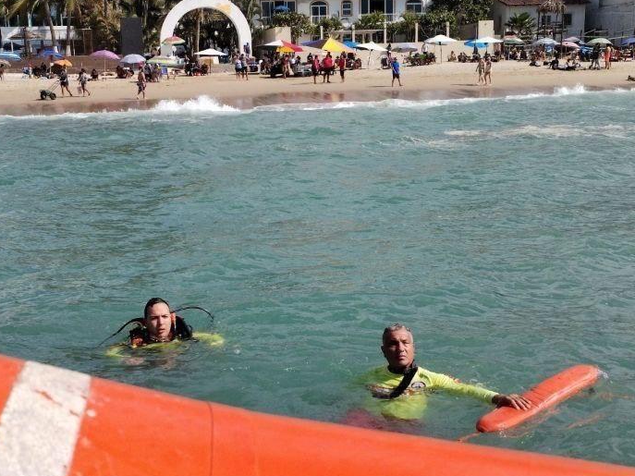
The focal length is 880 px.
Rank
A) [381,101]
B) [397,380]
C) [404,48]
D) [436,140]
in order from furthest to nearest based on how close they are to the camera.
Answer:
1. [404,48]
2. [381,101]
3. [436,140]
4. [397,380]

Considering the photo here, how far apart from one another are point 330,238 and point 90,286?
317cm

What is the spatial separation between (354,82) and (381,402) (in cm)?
3270

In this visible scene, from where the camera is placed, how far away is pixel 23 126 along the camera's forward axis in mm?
24980

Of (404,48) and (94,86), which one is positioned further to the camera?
(404,48)

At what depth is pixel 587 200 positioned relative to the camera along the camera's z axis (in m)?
13.0

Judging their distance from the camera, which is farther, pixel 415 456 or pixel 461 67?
pixel 461 67

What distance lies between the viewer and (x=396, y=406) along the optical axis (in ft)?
18.4

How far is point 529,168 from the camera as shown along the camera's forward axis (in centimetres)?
1588

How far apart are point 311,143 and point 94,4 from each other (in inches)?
1332

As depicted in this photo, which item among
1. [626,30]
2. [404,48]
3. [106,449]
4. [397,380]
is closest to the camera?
[106,449]

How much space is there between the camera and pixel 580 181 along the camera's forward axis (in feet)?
47.9

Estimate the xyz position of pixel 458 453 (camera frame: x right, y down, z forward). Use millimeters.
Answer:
(356, 543, 2213)

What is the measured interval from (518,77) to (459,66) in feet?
20.1

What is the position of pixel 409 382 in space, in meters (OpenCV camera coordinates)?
(0.57, 0.90, 5.50)

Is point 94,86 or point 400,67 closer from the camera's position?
point 94,86

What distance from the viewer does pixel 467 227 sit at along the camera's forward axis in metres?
11.3

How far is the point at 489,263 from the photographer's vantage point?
9.51 meters

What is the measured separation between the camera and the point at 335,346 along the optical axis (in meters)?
7.14

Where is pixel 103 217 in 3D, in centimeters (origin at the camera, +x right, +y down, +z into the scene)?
(-309, -29, 1260)

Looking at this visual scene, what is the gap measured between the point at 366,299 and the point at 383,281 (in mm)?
641

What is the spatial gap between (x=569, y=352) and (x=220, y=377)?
2704mm

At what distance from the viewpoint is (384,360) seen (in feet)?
22.6
